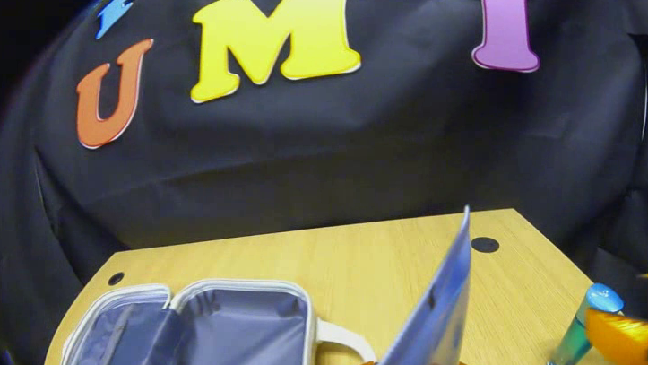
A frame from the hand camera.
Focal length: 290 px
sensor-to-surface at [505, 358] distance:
20.2 centimetres
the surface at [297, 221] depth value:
58.6 centimetres
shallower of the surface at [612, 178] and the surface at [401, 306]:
the surface at [401, 306]
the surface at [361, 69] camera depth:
46.6 centimetres
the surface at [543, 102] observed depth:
42.3 centimetres
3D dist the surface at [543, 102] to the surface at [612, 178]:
29.7 centimetres
